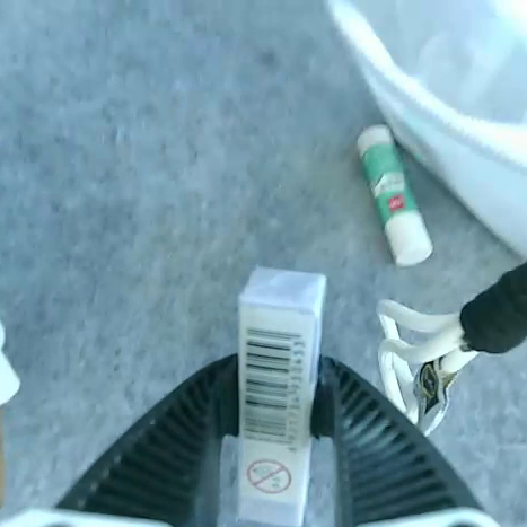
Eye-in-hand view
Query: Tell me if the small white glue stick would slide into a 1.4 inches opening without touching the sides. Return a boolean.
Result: true
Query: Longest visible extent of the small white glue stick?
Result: about 3.4 inches
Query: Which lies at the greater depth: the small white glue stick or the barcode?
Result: the small white glue stick
